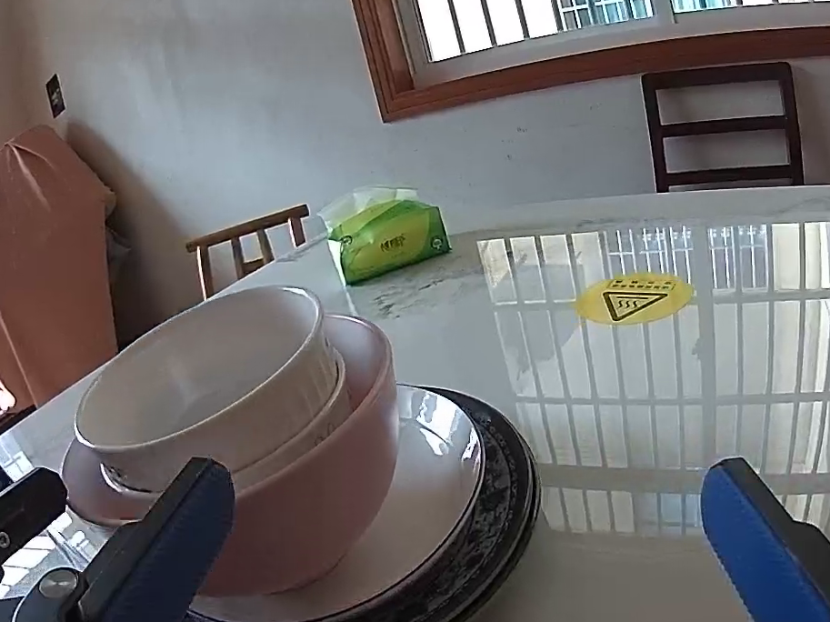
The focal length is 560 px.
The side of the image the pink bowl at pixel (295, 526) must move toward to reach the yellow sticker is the right.
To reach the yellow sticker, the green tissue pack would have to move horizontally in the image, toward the right.
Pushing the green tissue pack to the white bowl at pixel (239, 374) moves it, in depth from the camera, closer
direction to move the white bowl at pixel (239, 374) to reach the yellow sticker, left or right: right
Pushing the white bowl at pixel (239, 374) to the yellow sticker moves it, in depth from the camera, farther
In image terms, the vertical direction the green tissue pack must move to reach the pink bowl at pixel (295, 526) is down.
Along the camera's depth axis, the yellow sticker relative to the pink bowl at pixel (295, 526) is farther.
